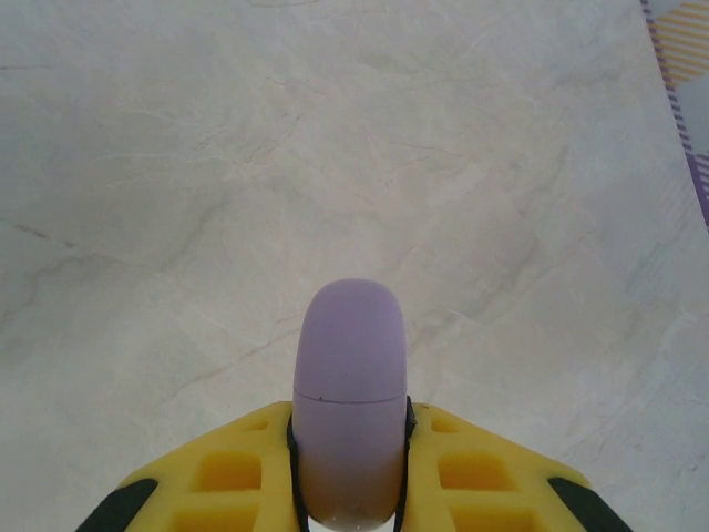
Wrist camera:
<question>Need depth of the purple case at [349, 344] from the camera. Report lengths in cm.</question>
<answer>About 7.2 cm.</answer>
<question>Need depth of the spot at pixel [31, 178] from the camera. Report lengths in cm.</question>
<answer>About 14.8 cm.</answer>
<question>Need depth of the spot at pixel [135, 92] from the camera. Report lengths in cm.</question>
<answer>About 17.2 cm.</answer>
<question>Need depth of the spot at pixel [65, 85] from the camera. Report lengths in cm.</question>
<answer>About 15.9 cm.</answer>
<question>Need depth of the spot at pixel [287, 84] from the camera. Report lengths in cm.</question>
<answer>About 21.1 cm.</answer>
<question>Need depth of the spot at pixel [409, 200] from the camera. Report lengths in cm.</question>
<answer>About 24.0 cm.</answer>
